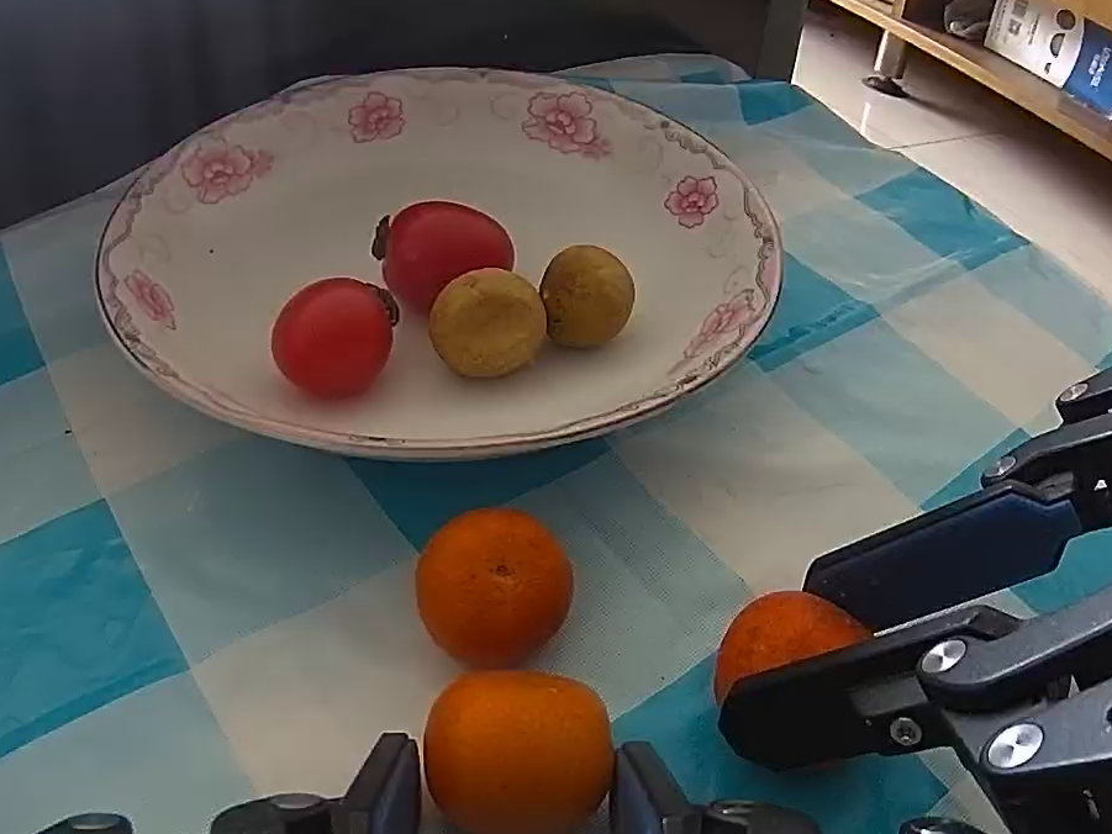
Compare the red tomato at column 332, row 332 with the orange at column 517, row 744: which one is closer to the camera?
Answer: Going with the orange.
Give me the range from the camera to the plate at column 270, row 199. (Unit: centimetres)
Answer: It's 25.9 cm away.
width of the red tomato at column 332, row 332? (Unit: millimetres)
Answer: Something like 28 mm.
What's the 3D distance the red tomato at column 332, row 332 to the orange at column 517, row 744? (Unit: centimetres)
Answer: It comes to 10.6 cm.
